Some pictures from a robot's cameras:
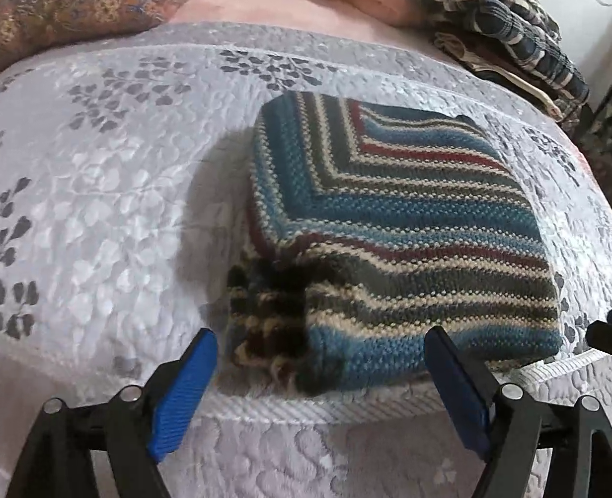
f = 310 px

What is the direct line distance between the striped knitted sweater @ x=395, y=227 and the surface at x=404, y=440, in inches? 6.1
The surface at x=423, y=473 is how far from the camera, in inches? 6.6
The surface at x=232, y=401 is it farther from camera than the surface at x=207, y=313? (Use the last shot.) No.
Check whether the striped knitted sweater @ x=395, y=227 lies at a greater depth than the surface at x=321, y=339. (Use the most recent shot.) Yes.
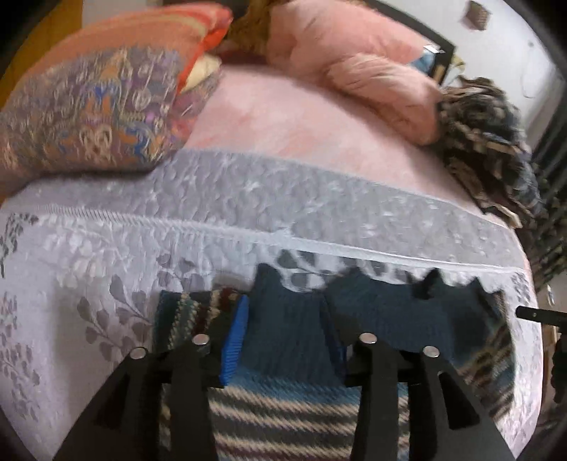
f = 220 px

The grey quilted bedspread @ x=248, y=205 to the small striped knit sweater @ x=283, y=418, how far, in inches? 9.2
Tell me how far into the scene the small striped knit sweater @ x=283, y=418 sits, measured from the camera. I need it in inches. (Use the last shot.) 5.2
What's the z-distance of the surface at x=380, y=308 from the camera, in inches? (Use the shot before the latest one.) 6.8
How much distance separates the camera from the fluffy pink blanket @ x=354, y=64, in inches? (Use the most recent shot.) 17.4
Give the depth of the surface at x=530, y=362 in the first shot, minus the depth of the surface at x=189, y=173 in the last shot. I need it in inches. -3.3
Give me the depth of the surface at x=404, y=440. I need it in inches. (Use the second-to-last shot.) 7.1
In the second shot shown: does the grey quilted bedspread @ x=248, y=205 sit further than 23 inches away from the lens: No.
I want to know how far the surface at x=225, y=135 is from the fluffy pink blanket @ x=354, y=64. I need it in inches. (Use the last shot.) 17.8
